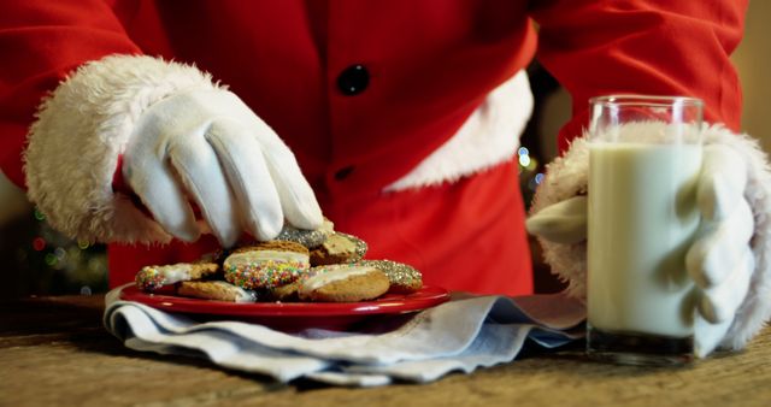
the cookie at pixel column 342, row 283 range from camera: 93.7 centimetres
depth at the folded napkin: 87.6 centimetres
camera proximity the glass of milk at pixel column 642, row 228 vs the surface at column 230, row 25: the glass of milk at pixel column 642, row 228
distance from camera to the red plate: 90.3 centimetres
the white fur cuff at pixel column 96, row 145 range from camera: 101.8 centimetres
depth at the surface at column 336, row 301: 92.9 centimetres
